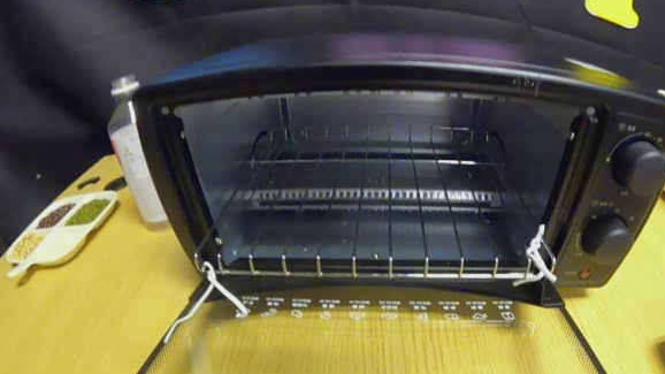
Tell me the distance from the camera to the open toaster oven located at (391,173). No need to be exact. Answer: 373 millimetres
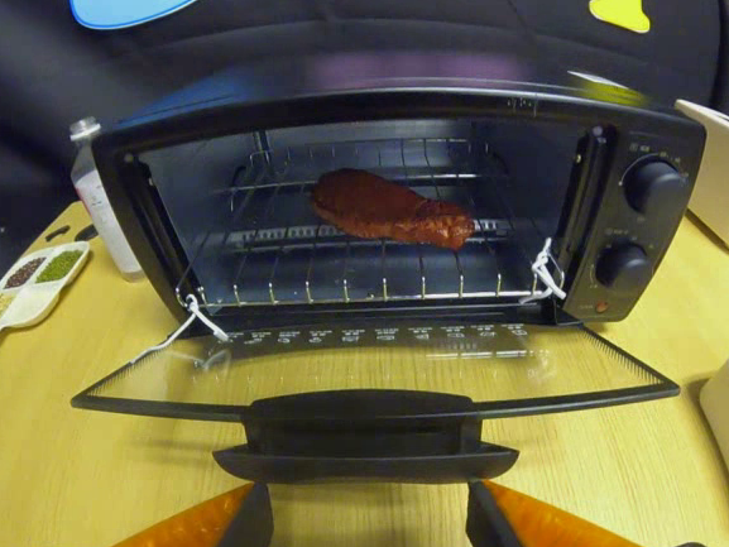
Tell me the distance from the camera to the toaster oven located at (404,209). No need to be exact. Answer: 323 millimetres
